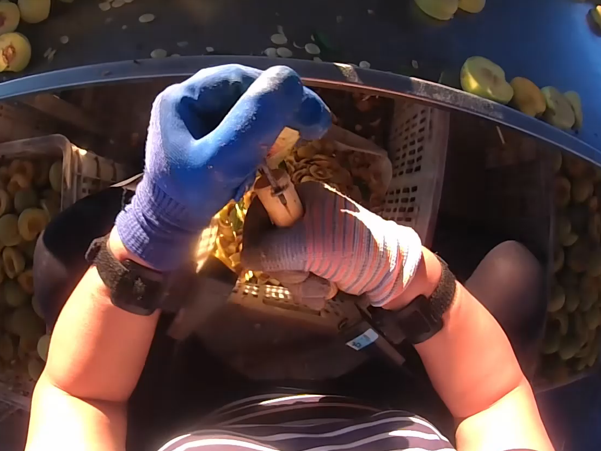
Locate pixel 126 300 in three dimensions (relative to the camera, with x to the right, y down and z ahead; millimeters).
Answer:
(-114, 50, 197)

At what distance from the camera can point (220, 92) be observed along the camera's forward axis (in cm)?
16.1

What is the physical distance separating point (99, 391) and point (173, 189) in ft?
0.580

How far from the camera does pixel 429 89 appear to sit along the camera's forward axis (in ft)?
0.970

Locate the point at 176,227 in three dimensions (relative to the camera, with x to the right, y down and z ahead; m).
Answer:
(-0.075, 0.001, 0.195)

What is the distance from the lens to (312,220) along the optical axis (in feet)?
0.733

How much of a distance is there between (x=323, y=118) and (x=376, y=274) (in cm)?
11.2

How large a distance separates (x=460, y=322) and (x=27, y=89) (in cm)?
48.0

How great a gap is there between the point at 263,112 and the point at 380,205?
569mm

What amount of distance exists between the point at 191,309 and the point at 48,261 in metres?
0.146

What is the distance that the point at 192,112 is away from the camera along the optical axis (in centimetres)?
16.2

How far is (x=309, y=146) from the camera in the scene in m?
0.674

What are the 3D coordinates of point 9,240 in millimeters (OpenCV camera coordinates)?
(-535, 17, 450)

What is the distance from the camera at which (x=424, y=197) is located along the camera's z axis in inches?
19.79

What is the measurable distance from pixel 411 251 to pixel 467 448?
189 mm

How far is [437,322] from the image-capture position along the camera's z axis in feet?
0.796

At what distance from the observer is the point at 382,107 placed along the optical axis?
0.721m

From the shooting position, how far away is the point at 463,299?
0.250 metres
